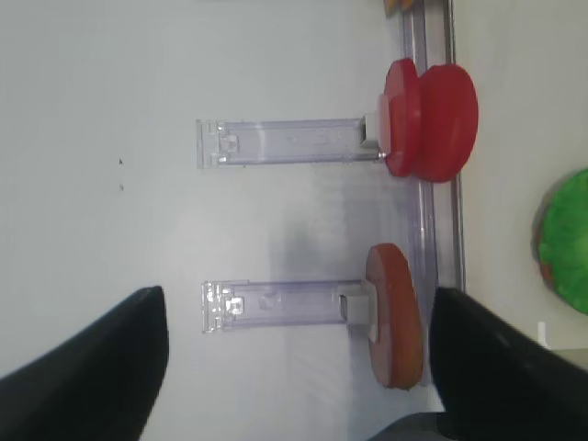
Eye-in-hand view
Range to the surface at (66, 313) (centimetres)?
35.1 centimeters from the camera.

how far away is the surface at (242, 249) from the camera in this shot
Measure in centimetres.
35.7 centimeters.

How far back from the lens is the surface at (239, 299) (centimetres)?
Close to 35.5 centimeters.

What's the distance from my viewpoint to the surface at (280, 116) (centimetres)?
About 36.2 centimeters from the camera.

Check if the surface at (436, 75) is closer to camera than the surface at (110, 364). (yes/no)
no

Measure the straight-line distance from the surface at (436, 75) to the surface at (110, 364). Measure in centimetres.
Close to 27.7 centimeters.

